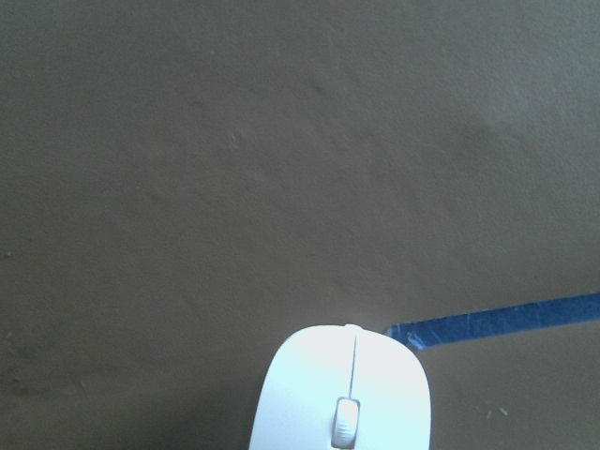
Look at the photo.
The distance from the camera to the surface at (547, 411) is 15.9 centimeters.
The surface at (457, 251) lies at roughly 15.5 centimeters from the camera.
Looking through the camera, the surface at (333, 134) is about 15.1 centimeters away.
